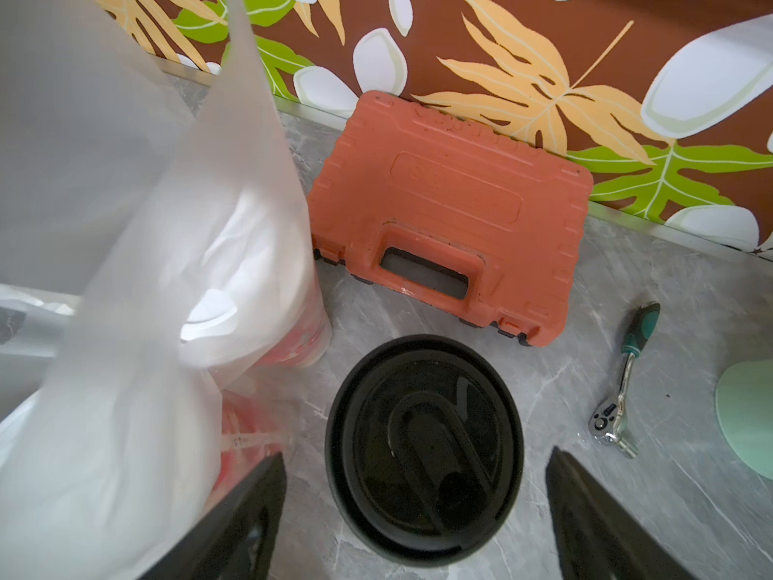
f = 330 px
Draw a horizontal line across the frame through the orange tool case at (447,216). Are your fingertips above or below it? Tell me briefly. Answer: The fingertips appear below the orange tool case at (447,216) in the frame.
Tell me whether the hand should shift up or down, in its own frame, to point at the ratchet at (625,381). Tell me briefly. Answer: You'd move down.
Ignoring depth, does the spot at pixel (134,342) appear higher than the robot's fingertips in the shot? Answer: Yes.
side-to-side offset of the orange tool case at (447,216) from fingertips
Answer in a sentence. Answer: Relative to the jaws, the side-to-side position of the orange tool case at (447,216) is 0.035 m to the right.
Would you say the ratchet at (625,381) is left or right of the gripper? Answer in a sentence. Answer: With respect to the fingers, the ratchet at (625,381) is located on the right.
